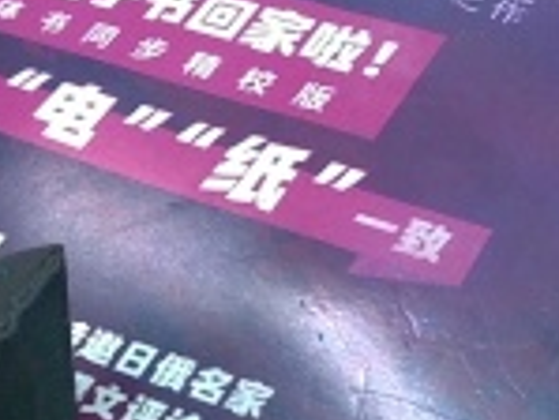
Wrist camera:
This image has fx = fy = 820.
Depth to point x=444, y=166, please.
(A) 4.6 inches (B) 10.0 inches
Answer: (A) 4.6 inches
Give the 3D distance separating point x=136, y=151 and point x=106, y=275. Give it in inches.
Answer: 0.8 inches
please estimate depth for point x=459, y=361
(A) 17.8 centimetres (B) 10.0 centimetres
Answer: (B) 10.0 centimetres
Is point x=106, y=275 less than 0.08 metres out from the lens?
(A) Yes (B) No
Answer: (B) No
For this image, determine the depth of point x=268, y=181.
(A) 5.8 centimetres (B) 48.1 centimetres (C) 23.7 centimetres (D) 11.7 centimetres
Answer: (D) 11.7 centimetres
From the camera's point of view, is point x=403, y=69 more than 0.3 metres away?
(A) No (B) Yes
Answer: (A) No
